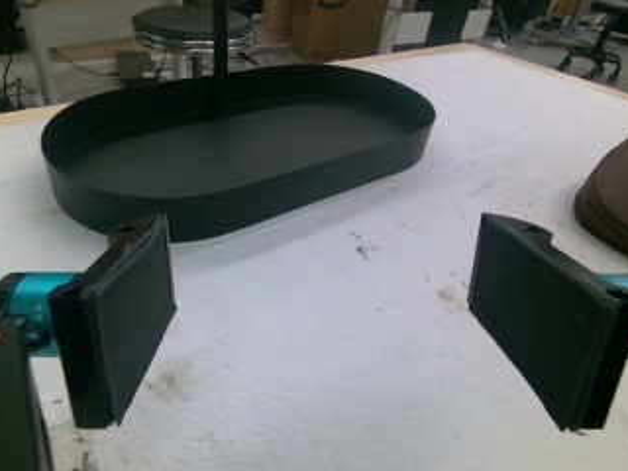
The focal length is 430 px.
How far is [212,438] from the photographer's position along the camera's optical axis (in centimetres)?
14.8

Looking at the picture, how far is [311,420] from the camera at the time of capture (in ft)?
0.523

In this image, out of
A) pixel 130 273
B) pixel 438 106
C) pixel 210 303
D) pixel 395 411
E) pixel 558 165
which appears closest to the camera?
pixel 130 273

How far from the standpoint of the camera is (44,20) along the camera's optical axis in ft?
4.482

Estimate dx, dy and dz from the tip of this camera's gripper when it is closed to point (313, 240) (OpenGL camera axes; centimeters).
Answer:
(-0.3, 0.4, -13.1)

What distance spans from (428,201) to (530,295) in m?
0.214

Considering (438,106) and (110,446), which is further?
(438,106)

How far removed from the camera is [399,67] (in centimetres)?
53.6

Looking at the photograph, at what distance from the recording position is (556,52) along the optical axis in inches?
133.18

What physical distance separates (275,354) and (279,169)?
0.154 meters

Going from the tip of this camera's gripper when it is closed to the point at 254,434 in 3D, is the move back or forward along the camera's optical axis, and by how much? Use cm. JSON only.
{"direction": "forward", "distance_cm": 3.9}

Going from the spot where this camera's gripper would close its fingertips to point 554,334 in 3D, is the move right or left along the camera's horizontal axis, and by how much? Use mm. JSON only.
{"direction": "right", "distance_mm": 42}

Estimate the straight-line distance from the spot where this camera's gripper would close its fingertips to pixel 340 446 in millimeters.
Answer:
81

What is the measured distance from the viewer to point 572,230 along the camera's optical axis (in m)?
0.291

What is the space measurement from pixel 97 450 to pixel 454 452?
126mm

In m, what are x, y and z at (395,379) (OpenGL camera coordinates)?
(0.033, -0.060, -0.179)

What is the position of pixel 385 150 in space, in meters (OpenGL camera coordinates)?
(0.048, 0.058, -0.291)

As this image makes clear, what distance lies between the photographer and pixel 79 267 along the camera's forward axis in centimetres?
20.1

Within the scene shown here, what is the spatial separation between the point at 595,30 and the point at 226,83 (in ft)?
13.663

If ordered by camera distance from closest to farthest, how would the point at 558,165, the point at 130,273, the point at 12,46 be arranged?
the point at 130,273 → the point at 558,165 → the point at 12,46

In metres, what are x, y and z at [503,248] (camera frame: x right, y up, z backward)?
(0.042, -0.003, -0.098)

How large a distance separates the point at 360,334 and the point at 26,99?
6.101 ft

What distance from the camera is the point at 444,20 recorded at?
132.2 cm

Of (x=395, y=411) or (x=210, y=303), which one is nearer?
(x=395, y=411)

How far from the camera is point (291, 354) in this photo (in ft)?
0.594

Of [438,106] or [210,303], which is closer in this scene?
[210,303]

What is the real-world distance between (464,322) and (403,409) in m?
0.062
